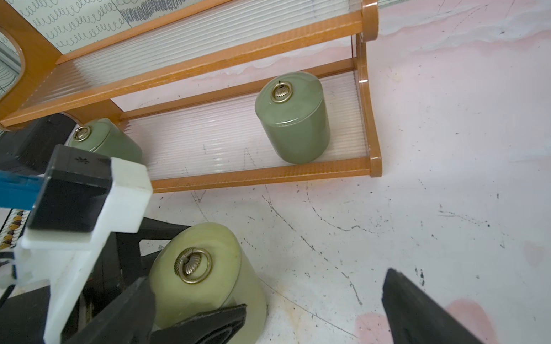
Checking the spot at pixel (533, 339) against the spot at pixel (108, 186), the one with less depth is the spot at pixel (108, 186).
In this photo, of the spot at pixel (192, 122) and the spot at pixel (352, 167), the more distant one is the spot at pixel (192, 122).
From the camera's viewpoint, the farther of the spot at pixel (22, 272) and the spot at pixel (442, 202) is the spot at pixel (442, 202).
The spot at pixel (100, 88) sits 26cm from the camera.
